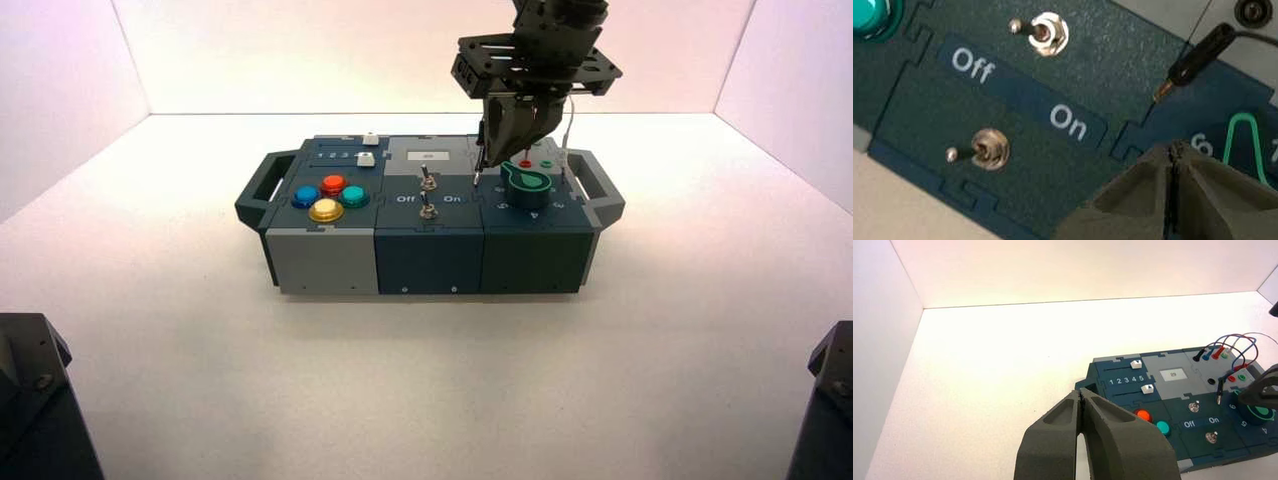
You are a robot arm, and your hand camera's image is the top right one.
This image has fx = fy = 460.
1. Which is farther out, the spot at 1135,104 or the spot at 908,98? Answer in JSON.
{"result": "spot at 908,98"}
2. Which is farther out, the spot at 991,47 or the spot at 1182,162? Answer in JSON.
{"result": "spot at 991,47"}
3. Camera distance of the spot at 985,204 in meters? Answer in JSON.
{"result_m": 0.205}
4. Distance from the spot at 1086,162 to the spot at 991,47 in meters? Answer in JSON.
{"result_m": 0.060}
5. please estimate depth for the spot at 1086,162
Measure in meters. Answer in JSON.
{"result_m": 0.188}
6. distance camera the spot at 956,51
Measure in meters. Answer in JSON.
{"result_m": 0.197}
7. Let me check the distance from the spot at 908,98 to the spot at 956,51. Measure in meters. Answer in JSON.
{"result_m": 0.030}
